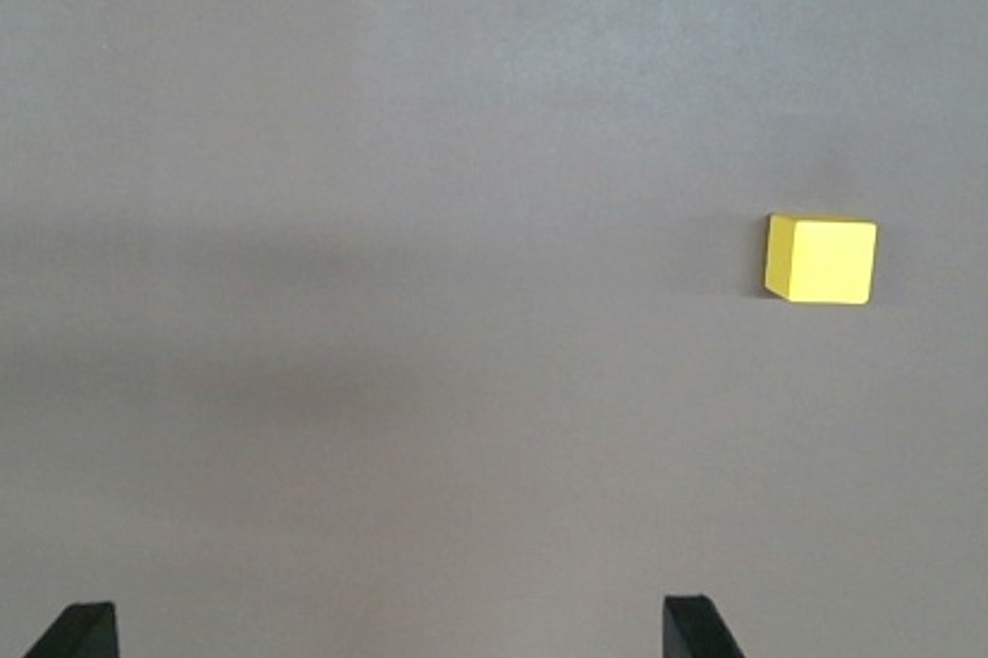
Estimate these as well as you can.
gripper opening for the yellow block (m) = 0.060
